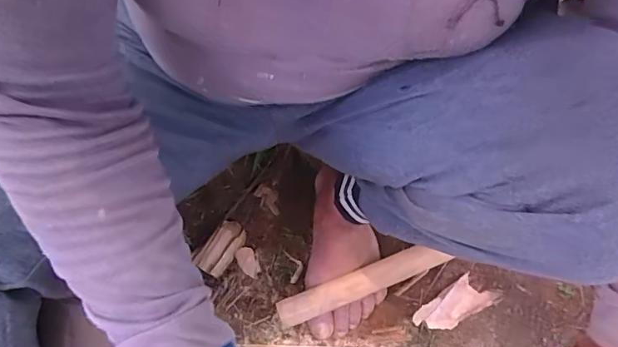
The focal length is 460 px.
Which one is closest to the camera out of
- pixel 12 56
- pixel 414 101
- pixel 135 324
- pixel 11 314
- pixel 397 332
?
pixel 12 56

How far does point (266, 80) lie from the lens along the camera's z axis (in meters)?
0.348

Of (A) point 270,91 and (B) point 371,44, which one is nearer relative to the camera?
(B) point 371,44

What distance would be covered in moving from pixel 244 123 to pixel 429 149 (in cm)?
20.7

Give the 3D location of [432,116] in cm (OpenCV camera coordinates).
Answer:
(8.1, -3.7, 30.6)

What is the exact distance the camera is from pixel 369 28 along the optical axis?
27.0cm

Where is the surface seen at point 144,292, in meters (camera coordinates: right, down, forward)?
(-0.097, 0.070, 0.273)

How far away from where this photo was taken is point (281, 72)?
33.8 centimetres

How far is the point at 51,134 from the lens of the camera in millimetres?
263

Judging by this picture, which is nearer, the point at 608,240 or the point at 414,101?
the point at 608,240

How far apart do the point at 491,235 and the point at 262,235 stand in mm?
369

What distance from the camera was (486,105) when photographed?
0.920 ft

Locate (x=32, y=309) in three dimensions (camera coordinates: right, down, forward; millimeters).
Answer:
(-228, 112, 382)

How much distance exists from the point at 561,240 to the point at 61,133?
0.292 m

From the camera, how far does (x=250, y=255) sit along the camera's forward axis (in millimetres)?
599

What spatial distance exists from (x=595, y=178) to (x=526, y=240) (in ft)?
0.210

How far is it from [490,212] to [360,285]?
29.8cm

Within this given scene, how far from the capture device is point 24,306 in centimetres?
37.5

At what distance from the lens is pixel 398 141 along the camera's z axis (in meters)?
0.334

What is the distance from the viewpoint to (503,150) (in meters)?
0.267

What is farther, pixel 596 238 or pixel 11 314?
pixel 11 314

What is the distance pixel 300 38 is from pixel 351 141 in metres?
0.118

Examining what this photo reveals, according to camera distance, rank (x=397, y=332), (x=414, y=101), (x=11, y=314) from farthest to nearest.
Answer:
1. (x=397, y=332)
2. (x=11, y=314)
3. (x=414, y=101)
